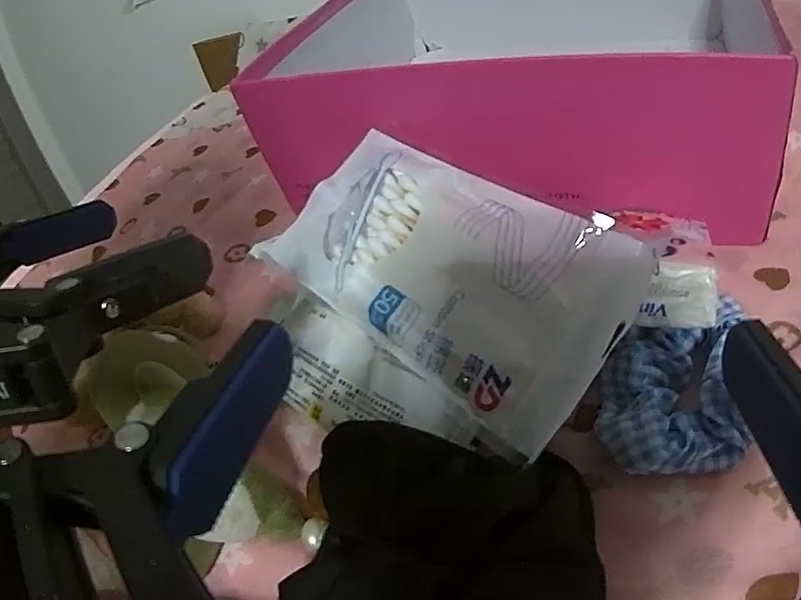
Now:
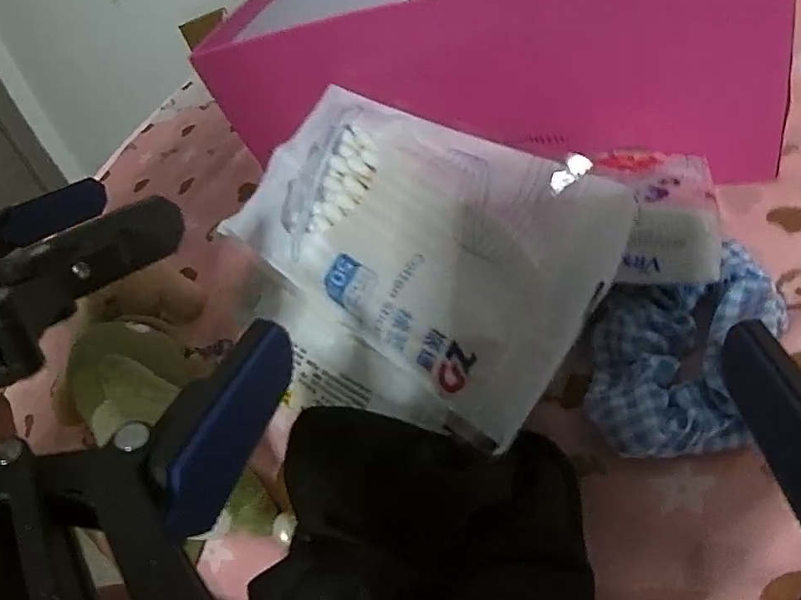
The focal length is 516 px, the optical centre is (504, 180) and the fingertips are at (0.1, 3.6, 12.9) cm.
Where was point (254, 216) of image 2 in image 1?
[293, 246]
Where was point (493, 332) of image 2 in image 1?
[526, 361]
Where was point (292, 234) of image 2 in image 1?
[335, 265]
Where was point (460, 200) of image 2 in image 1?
[497, 246]
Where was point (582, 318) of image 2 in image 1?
[604, 353]
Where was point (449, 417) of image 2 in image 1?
[481, 433]
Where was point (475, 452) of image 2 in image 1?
[505, 464]
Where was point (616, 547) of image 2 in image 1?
[620, 551]
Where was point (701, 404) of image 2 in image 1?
[697, 428]
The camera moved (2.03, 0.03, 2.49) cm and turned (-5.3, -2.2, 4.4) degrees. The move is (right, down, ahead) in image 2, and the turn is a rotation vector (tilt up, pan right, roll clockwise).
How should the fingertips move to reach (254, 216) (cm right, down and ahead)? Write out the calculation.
Match in image 1: (293, 246)
Lens distortion: too large to triangulate
Depth: about 19.9 cm
Right of the camera: about -10.5 cm
Down from the camera: about 1.5 cm
Offset = (right, down, depth) - fingertips = (-10.5, 1.5, 19.9) - (0.1, 3.6, 12.9) = (-10.6, -2.1, 7.0) cm
Between the fingers? no
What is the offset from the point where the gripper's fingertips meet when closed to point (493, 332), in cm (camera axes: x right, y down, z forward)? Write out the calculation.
Match in image 1: (526, 361)
Lens distortion: small
Corrected for the turn = (526, 361) rotated by (5.3, 2.2, -4.4) degrees = (557, 307)
Disparity in x = 557 - 493 = 64 px
Pixels from centre = 557 - 504 = 53 px
Depth = (focal length * move right - pixels from centre * move ahead) / disparity = (516 * 2.03 - 53 * 2.49) / 64 = (1047.48 - 131.97) / 64 = 915.51 / 64 = 14.3 cm
Right of the camera: about -0.3 cm
Down from the camera: about 4.4 cm
Offset = (right, down, depth) - fingertips = (-0.3, 4.4, 14.3) - (0.1, 3.6, 12.9) = (-0.4, 0.8, 1.4) cm
Between the fingers? maybe
